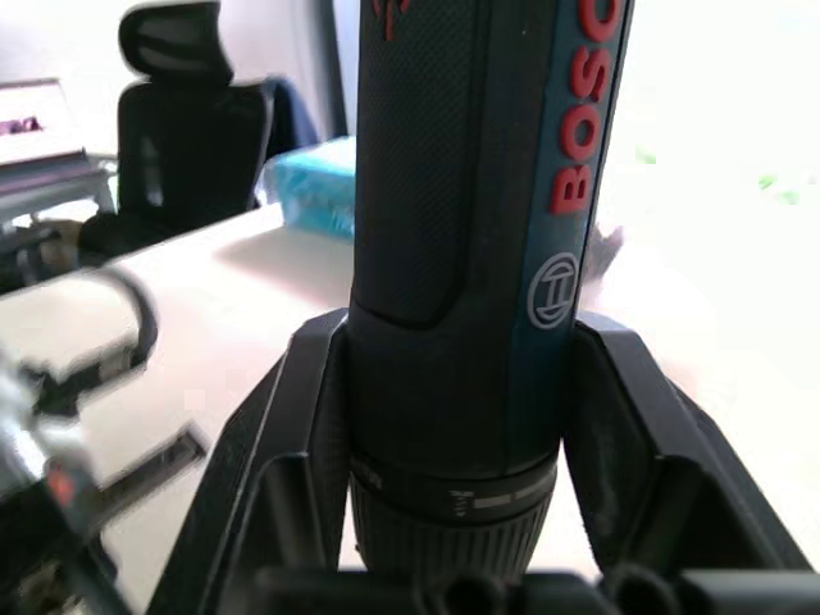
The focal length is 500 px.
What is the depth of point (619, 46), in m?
0.062
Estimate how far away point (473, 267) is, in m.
0.065
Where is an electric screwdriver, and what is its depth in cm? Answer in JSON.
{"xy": [488, 95], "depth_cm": 5.8}
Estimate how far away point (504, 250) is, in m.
0.064
